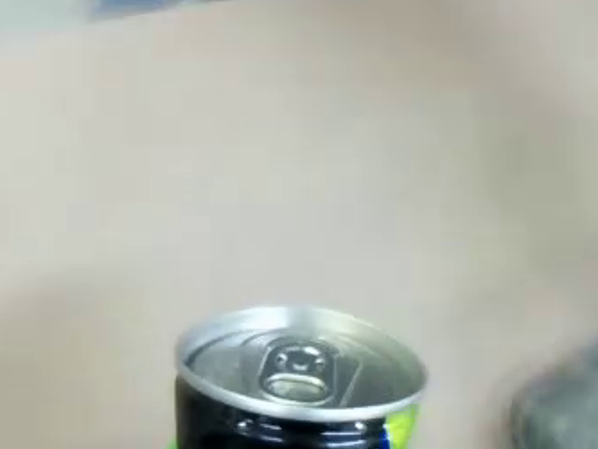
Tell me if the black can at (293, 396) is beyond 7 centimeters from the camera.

Yes

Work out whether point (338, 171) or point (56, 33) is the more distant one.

point (338, 171)

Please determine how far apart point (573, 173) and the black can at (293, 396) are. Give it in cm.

41.1

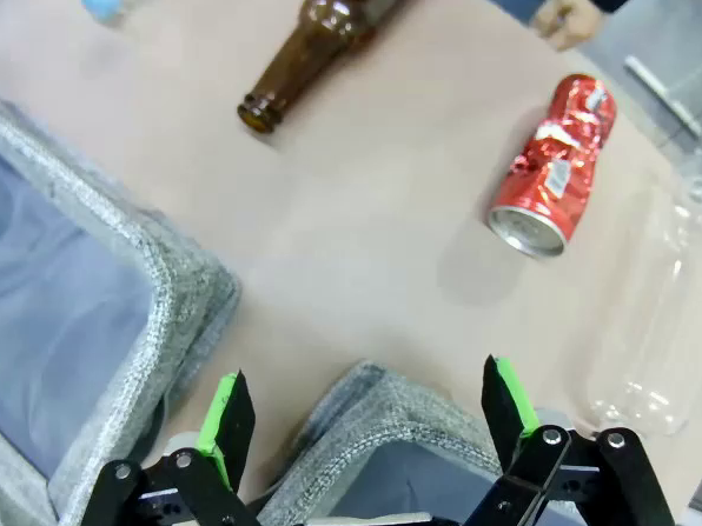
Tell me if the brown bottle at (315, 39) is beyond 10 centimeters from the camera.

Yes

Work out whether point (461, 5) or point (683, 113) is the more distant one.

point (683, 113)

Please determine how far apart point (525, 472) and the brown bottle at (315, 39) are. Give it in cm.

24.0

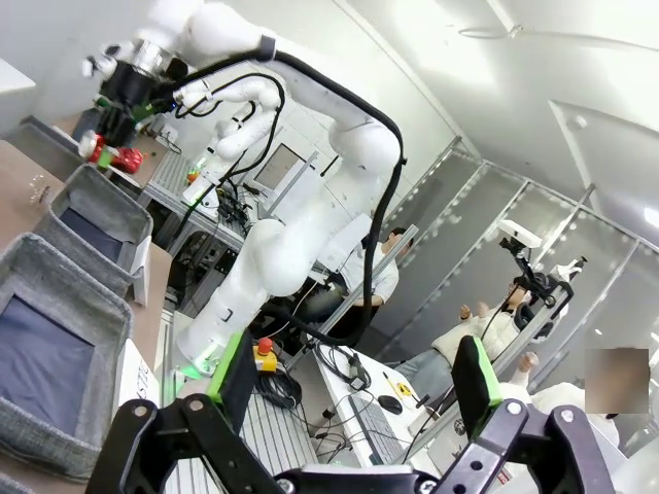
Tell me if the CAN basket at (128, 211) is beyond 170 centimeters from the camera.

No

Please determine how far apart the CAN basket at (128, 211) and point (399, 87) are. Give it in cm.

296.3

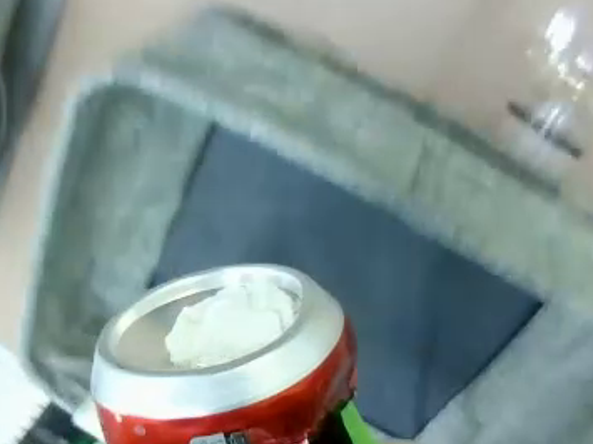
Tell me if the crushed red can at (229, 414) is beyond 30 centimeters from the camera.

No

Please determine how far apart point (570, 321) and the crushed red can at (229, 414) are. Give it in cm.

25.7

